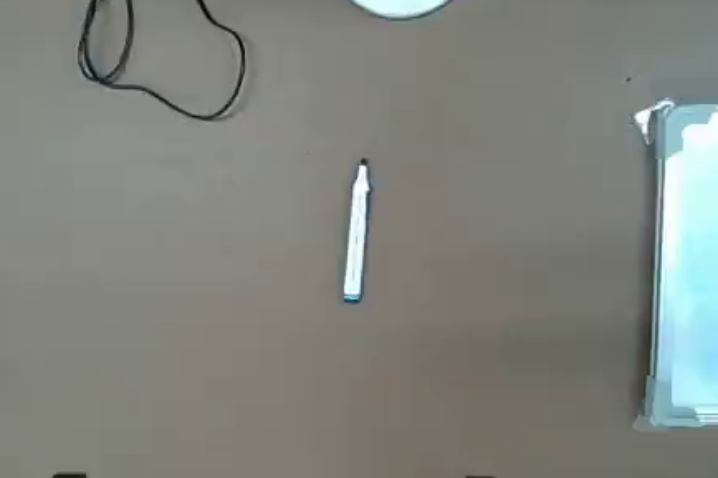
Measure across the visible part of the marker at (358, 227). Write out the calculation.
Actual span ~ 13.7 cm
Opposite edges: (352, 303), (364, 160)
Apparent span = sqrt((364 - 352)**2 + (303 - 160)**2) = 144 px
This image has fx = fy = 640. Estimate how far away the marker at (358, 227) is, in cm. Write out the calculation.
Distance = focal length * actual span / apparent span = 640 * 13.7 / 144 = 60.9 cm
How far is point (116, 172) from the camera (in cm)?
63.3
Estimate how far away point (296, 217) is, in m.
0.622
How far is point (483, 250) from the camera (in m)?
0.609
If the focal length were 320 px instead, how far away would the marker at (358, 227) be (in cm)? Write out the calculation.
Distance = focal length * actual span / apparent span = 320 * 13.7 / 144 = 30.4 cm
